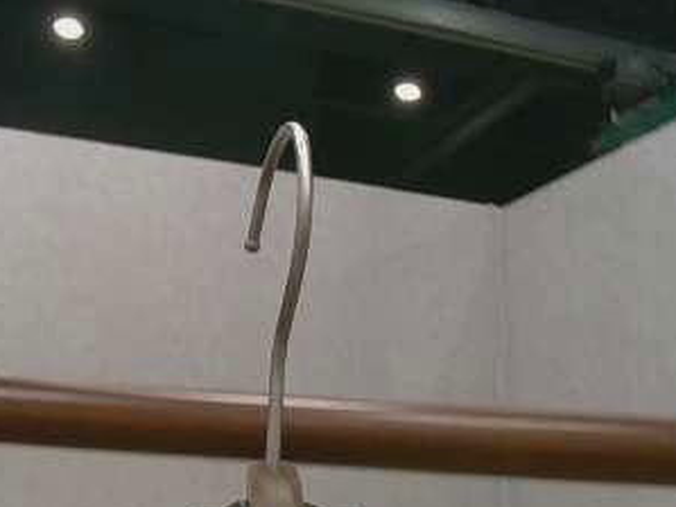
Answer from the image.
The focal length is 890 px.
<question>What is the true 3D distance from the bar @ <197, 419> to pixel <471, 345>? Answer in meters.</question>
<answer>I'd say 2.231 m.</answer>
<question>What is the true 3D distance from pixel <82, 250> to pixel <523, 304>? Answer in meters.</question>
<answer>I'd say 1.178 m.</answer>
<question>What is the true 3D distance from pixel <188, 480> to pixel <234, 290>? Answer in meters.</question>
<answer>I'd say 0.490 m.</answer>
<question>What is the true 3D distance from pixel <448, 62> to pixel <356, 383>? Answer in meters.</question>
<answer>I'd say 3.555 m.</answer>
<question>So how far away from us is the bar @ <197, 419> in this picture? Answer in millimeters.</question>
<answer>289 mm.</answer>
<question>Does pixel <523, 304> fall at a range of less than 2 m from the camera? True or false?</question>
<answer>false</answer>
